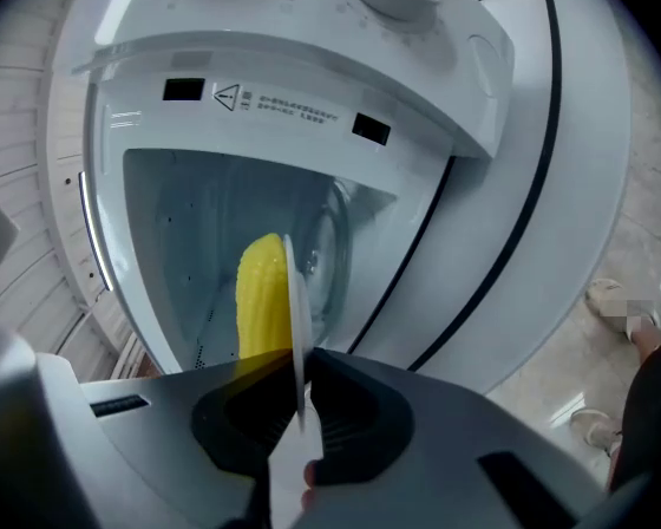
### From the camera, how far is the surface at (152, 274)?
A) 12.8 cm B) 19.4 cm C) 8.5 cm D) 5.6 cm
A) 12.8 cm

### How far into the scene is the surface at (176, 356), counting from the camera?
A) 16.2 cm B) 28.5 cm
A) 16.2 cm

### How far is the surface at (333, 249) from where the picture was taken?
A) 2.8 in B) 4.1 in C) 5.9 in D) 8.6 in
D) 8.6 in

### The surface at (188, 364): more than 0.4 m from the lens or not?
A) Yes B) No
B) No

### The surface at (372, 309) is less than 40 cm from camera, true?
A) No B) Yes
B) Yes

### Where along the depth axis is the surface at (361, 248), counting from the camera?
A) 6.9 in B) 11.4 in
A) 6.9 in

